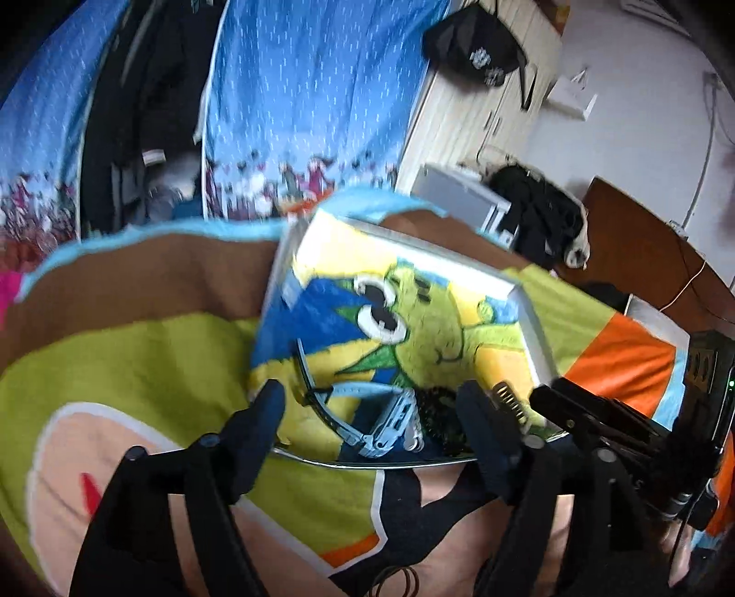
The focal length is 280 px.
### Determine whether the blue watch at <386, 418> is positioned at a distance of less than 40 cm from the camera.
Yes

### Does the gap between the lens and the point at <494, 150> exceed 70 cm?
Yes

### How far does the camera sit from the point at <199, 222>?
34.2 cm

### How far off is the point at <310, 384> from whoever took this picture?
19.7 cm

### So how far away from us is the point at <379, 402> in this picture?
22.4 cm

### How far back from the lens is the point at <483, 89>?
80.9 cm

